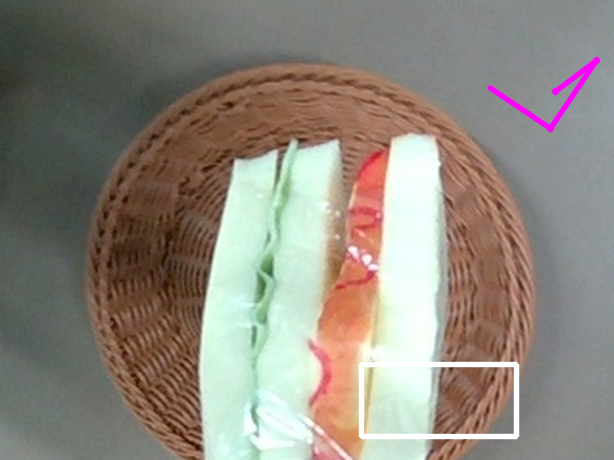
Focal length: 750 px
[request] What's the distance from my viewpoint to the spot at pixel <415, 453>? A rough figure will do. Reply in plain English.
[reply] About 13 centimeters from the camera.
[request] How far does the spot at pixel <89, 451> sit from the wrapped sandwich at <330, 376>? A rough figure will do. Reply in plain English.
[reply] roughly 52 centimeters
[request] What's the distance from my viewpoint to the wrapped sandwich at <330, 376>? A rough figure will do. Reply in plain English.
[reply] That's 14 centimeters.
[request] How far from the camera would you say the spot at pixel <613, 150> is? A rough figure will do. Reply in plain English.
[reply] About 48 centimeters.
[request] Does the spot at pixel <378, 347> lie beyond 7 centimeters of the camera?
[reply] Yes.
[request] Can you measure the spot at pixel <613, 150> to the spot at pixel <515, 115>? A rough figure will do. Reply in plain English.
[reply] 7 centimeters or so.
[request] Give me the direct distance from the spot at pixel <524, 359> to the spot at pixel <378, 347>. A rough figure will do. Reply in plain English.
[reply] About 40 centimeters apart.
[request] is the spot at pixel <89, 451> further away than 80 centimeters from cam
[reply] No.
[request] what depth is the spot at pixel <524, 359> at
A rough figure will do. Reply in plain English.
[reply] Close to 51 centimeters.
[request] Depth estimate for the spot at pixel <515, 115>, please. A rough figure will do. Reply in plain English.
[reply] About 49 centimeters from the camera.
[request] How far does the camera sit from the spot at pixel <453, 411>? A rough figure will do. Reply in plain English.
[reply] Somewhere near 49 centimeters.
